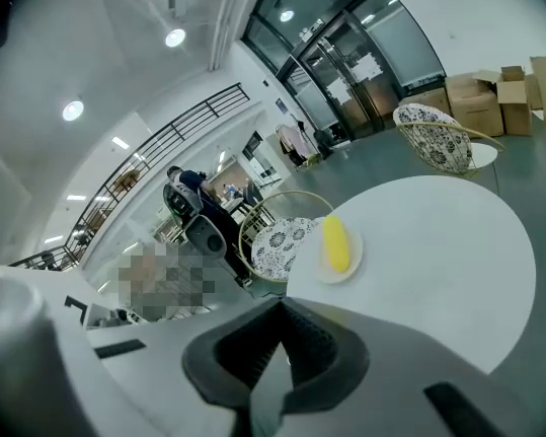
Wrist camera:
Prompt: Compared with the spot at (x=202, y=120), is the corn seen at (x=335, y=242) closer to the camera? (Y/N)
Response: Y.

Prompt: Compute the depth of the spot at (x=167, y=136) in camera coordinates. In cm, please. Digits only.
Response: 373.4

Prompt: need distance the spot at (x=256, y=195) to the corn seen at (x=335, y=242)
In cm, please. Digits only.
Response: 205.2

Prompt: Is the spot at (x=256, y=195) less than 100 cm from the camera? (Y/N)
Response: N.

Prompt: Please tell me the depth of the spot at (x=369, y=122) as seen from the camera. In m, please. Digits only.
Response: 2.758

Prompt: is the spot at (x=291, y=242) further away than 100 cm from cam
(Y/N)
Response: N.

